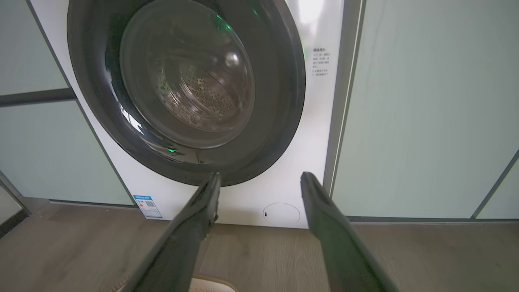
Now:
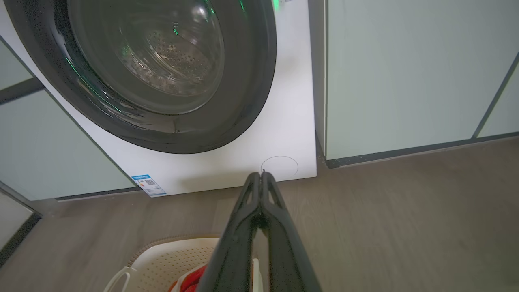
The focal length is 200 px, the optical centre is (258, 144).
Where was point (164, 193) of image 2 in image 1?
[160, 217]
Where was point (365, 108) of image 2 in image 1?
[373, 174]
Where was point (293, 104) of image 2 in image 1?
[306, 158]
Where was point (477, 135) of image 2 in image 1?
[477, 216]
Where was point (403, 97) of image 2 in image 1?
[410, 170]
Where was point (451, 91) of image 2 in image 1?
[455, 172]
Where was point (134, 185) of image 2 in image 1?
[132, 203]
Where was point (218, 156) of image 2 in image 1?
[224, 192]
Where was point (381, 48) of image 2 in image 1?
[396, 124]
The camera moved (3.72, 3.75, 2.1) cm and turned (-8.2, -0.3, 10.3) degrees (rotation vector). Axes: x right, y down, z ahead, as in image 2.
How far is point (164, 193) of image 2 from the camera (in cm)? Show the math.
Same point in image 1: (160, 217)
Lens distortion: small
Corrected for the turn = (160, 217) rotated by (8.2, 0.3, -10.3) degrees = (177, 201)
Disparity in x = 177 - 164 = 13 px
Pixels from centre = 177 - 258 = -81 px
Depth = (focal length * move right - pixels from centre * move ahead) / disparity = (200 * 3.72 - (-81) * 2.1) / 13 = (744 - (-170.1)) / 13 = 914.1 / 13 = 70.3 cm
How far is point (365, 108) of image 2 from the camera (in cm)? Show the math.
Same point in image 1: (373, 174)
Lens distortion: small
Corrected for the turn = (373, 174) rotated by (8.2, 0.3, -10.3) degrees = (375, 124)
Disparity in y = 124 - 108 = 16 px
Pixels from centre = 124 - 144 = -20 px
Depth = (focal length * move down - pixels from centre * move ahead) / disparity = (200 * 3.75 - (-20) * 2.1) / 16 = (750 - (-42)) / 16 = 792 / 16 = 49.5 cm
